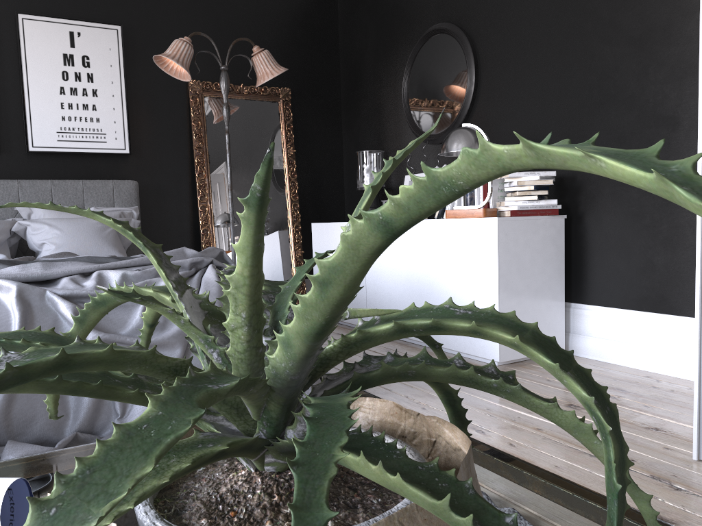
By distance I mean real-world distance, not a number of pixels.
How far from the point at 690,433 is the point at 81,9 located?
5.20 metres

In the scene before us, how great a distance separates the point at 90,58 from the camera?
498cm

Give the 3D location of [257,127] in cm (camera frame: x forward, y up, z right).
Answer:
(572, 139, -88)

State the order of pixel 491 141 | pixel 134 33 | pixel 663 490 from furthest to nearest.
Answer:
pixel 134 33 > pixel 491 141 > pixel 663 490

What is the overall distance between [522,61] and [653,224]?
4.79ft

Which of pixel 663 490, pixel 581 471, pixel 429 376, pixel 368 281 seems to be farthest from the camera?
pixel 368 281

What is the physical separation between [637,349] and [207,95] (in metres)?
4.10

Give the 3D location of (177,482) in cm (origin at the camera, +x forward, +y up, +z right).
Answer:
(37, -13, -10)

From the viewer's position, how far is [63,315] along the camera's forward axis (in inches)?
100

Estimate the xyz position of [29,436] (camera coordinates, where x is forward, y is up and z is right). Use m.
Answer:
(2.38, -0.63, -1.26)

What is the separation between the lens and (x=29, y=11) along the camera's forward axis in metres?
4.78

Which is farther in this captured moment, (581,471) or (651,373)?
(651,373)

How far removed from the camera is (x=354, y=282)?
235 millimetres

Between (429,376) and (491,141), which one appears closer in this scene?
(429,376)

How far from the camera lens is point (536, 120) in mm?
4000

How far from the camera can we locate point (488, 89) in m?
4.36

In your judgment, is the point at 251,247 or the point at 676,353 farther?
the point at 676,353

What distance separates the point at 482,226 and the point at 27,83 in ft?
12.2

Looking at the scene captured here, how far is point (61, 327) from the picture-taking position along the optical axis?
8.36 feet

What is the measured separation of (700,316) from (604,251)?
157 cm

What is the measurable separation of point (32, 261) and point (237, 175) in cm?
274

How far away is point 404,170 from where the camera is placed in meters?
5.34

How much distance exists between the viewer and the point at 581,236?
3755 mm
